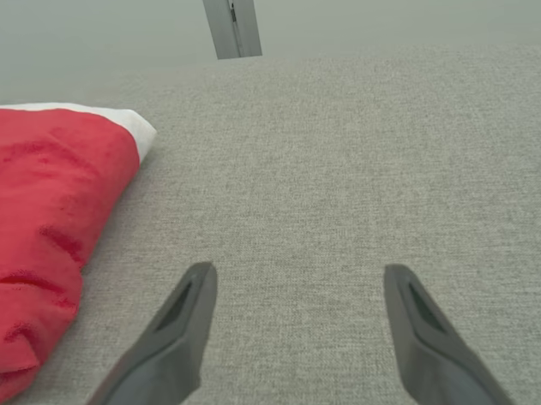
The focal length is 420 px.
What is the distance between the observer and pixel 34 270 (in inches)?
6.52

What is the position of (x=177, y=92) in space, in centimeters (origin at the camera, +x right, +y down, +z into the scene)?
(-7.3, -8.6, 34.6)

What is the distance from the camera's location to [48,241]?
0.579 feet

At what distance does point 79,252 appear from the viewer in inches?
7.44

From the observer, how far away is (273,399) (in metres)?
0.14

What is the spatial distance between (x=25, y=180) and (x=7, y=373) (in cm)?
8.4

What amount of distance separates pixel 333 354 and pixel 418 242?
0.217 ft

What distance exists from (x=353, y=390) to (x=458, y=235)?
8.7 centimetres

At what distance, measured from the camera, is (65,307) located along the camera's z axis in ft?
0.56

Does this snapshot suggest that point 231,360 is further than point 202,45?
No

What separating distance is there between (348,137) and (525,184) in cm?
9.7

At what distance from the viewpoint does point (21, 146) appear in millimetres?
200

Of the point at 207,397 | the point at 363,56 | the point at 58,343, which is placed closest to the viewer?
the point at 207,397

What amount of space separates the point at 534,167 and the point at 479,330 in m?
0.11

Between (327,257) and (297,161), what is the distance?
7.4 centimetres

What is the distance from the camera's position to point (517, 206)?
0.19 m

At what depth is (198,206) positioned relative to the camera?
22.4cm

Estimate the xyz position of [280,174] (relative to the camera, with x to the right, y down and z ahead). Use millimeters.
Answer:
(6, -15, 236)

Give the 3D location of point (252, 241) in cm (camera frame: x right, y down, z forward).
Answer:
(-0.8, 1.9, 19.9)

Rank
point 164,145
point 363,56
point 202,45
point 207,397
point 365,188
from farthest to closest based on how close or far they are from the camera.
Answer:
point 202,45, point 363,56, point 164,145, point 365,188, point 207,397

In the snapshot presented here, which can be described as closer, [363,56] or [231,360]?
[231,360]

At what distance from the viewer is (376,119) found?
267mm

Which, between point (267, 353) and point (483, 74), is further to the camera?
point (483, 74)
